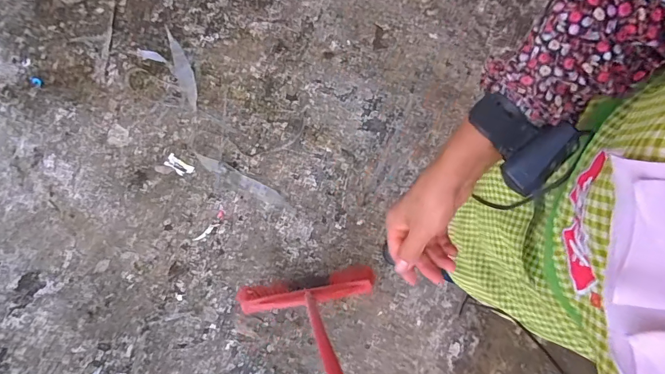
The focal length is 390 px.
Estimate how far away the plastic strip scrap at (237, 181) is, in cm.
129.2
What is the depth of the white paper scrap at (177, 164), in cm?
130.4
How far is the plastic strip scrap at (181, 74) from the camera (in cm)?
135.6
